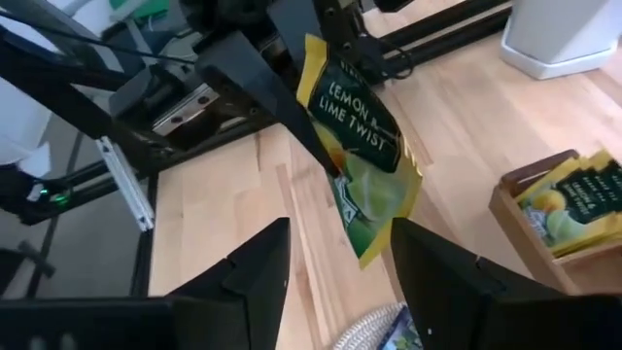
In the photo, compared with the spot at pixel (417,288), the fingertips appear higher.
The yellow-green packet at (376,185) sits 2 centimeters from the gripper's fingertips.
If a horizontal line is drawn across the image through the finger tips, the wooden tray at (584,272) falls below it.
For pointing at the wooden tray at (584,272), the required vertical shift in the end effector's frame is down.
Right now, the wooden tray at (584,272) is 30 centimeters from the gripper tips.
